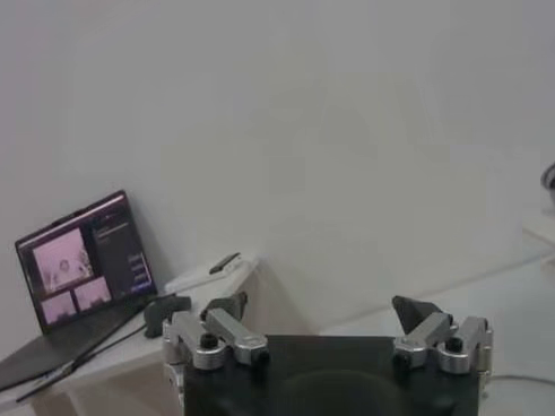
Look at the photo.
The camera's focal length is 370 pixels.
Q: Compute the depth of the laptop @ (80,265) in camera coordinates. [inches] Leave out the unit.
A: 36.0
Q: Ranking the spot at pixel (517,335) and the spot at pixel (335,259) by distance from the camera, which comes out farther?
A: spot at pixel (335,259)
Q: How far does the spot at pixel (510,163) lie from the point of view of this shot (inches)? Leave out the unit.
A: 25.3
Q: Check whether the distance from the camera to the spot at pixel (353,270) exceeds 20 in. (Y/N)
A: Y
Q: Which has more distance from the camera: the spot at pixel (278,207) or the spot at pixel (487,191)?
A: spot at pixel (278,207)
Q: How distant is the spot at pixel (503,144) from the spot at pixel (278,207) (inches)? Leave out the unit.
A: 17.5
